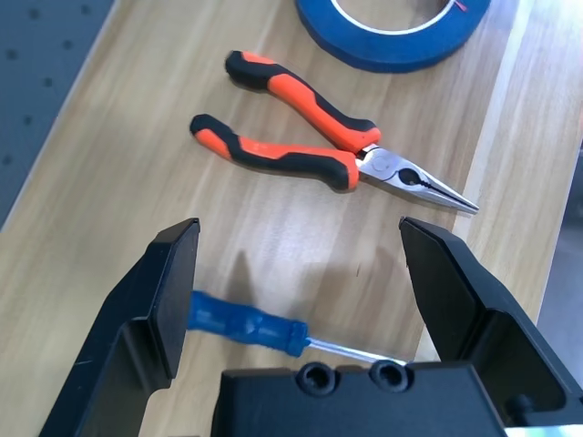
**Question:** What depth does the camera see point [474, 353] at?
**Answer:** 88 mm

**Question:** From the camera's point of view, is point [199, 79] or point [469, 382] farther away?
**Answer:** point [199, 79]

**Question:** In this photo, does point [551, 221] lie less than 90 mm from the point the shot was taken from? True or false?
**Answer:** false

